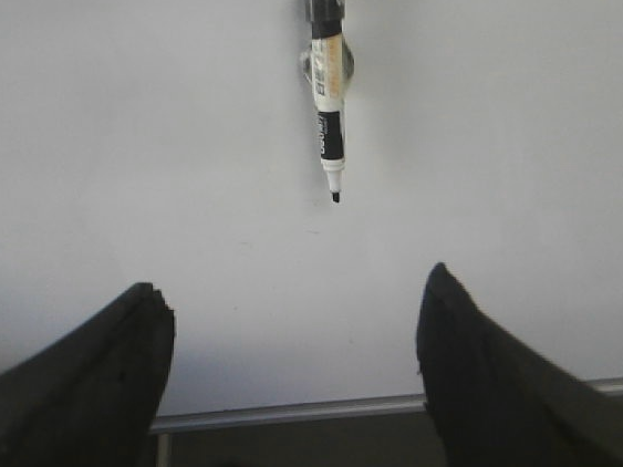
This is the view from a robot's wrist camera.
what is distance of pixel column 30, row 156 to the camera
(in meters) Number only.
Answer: 0.330
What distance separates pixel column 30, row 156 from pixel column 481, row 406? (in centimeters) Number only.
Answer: 32.3
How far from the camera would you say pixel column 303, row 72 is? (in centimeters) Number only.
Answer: 31.1
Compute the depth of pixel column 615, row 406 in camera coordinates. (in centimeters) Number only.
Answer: 7.5
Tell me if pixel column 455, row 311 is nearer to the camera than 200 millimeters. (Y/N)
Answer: Y
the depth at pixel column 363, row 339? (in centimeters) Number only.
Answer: 41.6
